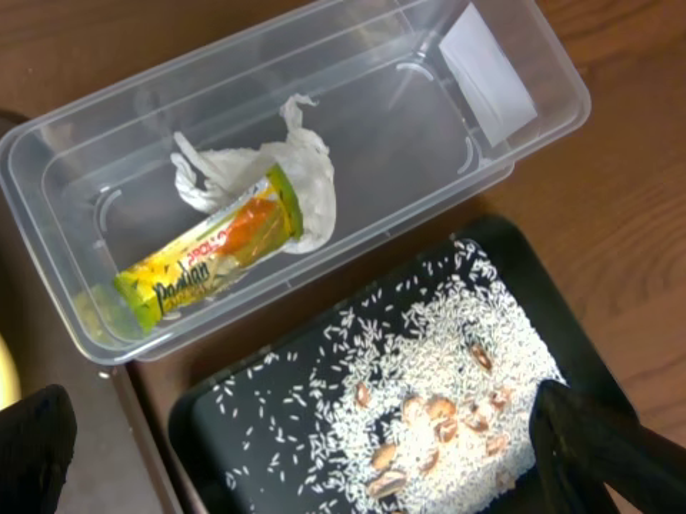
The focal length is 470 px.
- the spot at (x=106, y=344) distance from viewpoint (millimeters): 214
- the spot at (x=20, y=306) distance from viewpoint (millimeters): 296
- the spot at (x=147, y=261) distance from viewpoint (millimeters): 293
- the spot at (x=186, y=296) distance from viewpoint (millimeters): 301
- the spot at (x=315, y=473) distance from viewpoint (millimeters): 318
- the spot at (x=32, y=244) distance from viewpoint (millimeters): 212
